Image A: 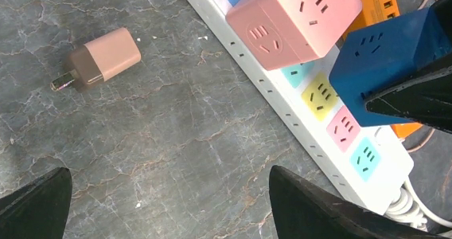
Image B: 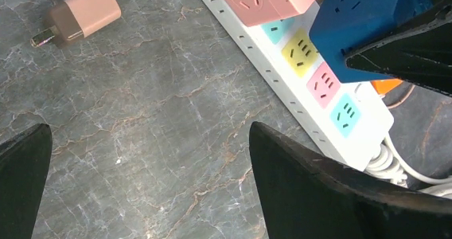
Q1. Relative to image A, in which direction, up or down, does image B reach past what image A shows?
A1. Down

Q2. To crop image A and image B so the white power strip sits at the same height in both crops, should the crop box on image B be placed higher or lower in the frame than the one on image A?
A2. Higher

